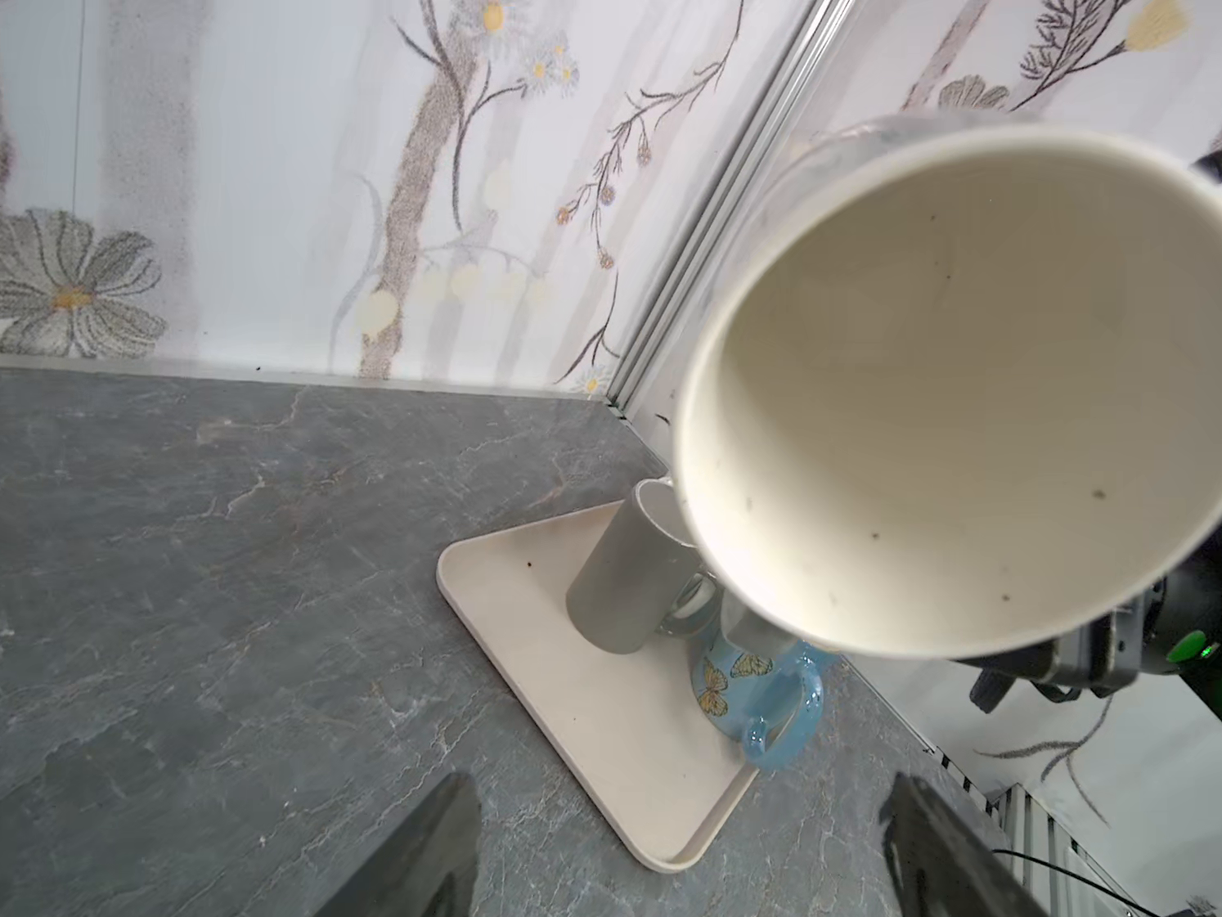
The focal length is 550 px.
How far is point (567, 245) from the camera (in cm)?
66.6
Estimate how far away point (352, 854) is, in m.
0.259
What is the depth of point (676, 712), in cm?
43.9
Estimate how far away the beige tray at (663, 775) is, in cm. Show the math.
True size ≈ 27.9 cm
Edge pixels: (518, 526), (693, 862)
Size in pixels = sqrt((693 - 518)^2 + (862 - 526)^2) = 379 px
Distance from the camera = focal length * true size / size in pixels = 550 * 27.9 / 379 = 40.5 cm
